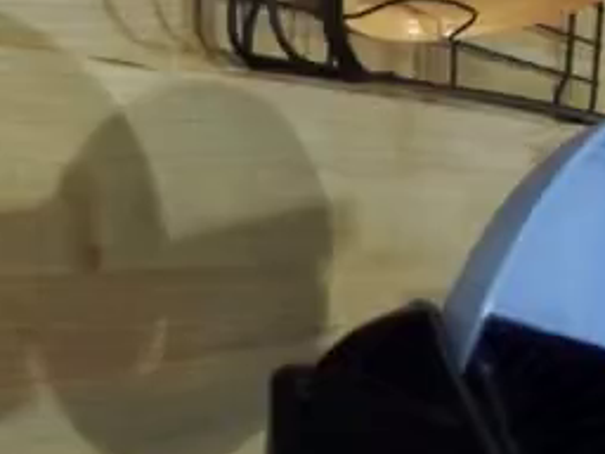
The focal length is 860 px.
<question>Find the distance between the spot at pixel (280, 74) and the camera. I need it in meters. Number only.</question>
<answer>0.446</answer>
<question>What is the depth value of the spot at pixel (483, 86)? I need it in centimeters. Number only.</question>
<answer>58.4</answer>
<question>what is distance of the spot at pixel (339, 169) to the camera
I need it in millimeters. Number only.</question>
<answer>483</answer>
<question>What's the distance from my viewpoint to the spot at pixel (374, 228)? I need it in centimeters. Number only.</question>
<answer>51.0</answer>
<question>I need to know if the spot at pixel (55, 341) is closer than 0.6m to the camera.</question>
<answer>Yes.</answer>
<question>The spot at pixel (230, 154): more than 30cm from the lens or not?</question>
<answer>Yes.</answer>
